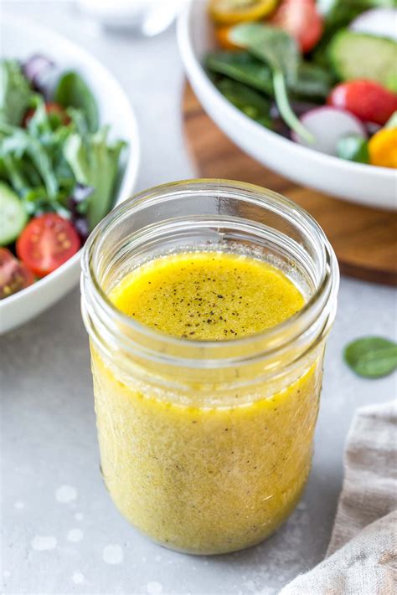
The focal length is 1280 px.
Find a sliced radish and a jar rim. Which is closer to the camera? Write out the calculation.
Sliced radish: at (328, 128), depth ~ 61.6 cm
Jar rim: at (243, 341), depth ~ 39.1 cm
Comparison: 39.1 < 61.6
Closer to the camera: jar rim
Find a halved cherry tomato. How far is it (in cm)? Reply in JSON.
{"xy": [47, 243], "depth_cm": 56.4}
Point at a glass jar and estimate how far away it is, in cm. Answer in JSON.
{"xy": [207, 396], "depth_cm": 40.6}
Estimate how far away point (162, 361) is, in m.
0.399
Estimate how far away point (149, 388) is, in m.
0.413
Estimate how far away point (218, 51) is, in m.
0.673
